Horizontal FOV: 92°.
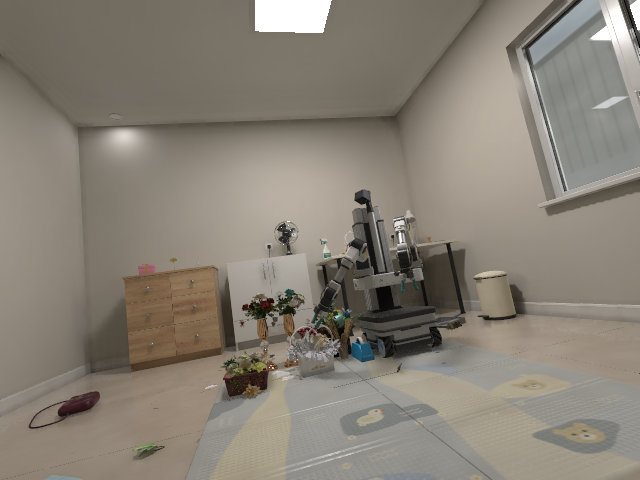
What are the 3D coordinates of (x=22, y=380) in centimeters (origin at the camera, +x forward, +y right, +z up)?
(219.1, -209.5, -98.9)

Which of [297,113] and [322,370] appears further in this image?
[297,113]

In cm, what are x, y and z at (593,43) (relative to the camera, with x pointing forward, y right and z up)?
(339.5, 298.3, 214.4)

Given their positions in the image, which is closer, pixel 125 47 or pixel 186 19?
pixel 186 19

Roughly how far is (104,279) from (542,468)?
3700mm

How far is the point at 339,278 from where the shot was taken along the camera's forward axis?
5.748ft

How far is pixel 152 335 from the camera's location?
9.250ft

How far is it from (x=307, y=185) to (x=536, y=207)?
235.8cm

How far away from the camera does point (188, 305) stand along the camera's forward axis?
2922 millimetres

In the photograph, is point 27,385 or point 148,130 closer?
point 27,385

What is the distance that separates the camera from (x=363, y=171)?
401.5cm

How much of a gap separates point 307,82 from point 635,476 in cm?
348.1

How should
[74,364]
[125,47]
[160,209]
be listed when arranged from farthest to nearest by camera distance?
[160,209] > [74,364] > [125,47]

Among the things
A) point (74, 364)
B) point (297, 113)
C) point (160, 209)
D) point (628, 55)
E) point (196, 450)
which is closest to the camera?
point (196, 450)

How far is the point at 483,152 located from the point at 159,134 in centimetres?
342.8

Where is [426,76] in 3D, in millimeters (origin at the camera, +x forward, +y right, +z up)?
(3469, 1187, 1823)

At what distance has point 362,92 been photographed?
3.602 m

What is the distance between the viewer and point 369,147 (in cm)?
409.2

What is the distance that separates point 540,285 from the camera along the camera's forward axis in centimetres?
240.6

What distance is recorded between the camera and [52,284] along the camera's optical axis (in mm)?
2649

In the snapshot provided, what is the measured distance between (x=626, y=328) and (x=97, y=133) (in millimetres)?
4797

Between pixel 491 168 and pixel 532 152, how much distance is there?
0.409 m

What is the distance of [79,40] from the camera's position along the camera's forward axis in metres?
2.366
